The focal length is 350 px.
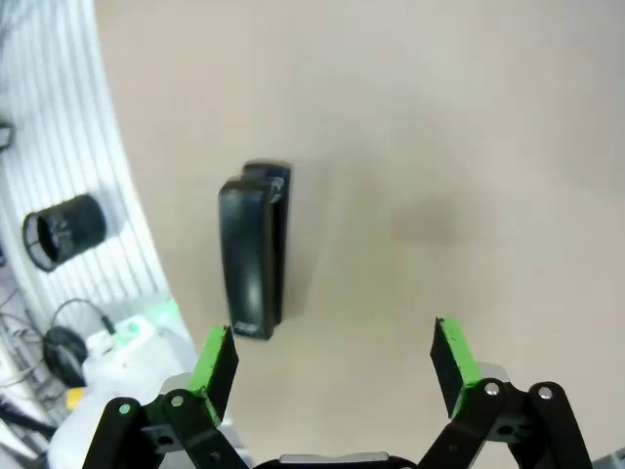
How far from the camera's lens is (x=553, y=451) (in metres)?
0.063

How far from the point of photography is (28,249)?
1.194 ft

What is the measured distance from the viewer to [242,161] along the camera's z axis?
239mm

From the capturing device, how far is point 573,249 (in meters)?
0.215

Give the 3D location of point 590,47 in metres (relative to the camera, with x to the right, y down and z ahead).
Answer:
(0.196, -0.137, 0.166)

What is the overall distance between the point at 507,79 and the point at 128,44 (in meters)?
0.278

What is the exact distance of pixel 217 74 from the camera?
22.2 centimetres

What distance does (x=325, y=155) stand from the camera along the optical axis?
0.228m

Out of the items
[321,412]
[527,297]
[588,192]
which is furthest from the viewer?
[321,412]

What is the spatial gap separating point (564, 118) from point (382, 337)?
211 millimetres

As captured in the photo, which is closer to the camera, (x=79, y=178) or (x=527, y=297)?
(x=527, y=297)

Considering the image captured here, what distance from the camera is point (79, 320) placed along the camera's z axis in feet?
1.652

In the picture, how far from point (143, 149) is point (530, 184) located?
0.933ft

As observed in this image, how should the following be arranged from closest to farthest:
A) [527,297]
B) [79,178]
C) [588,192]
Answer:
[588,192], [527,297], [79,178]

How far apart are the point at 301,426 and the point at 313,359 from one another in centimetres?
8.6

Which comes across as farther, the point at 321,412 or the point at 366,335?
the point at 321,412

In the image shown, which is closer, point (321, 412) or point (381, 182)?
point (381, 182)

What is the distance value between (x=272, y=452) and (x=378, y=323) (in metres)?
0.198

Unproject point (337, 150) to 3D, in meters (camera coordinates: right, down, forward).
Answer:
(0.016, -0.059, 0.226)

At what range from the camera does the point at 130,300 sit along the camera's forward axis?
0.464m

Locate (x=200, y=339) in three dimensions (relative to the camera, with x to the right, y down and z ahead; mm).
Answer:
(-98, 86, 294)

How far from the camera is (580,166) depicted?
0.643ft

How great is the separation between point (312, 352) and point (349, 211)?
12.0 centimetres
